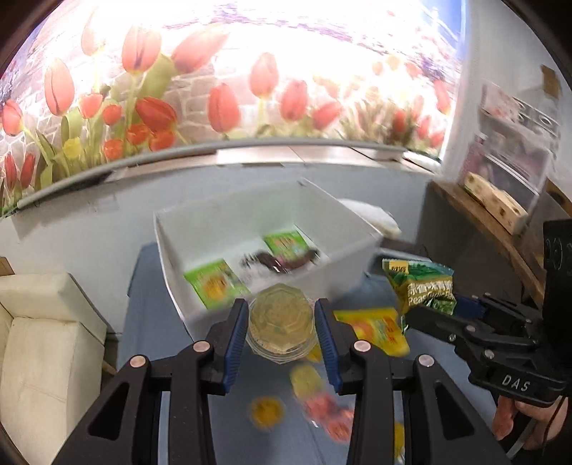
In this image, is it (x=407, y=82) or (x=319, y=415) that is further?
(x=407, y=82)

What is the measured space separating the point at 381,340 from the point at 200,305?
0.274 meters

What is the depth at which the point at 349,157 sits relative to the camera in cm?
55.7

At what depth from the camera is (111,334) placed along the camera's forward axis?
0.709m

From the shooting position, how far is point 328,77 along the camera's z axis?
0.353 m

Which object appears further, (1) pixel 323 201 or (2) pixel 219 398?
(1) pixel 323 201

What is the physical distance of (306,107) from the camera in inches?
15.51

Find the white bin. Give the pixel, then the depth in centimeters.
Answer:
[343,264], 27.6 centimeters

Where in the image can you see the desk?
(150, 322)

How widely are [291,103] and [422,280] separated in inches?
15.96

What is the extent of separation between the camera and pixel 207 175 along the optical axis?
1.446 feet

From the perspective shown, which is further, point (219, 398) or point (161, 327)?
point (161, 327)

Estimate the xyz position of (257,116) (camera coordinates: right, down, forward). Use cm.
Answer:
(-4.8, -25.9, 37.9)

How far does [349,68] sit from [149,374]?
21.88 inches

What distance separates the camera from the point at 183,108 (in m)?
0.316

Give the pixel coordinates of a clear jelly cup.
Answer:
(281, 322)

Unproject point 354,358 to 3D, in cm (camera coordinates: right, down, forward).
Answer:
(2.8, 4.3, 7.5)

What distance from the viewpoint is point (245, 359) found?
0.264 m

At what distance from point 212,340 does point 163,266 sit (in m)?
0.163

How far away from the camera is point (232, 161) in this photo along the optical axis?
0.447 m
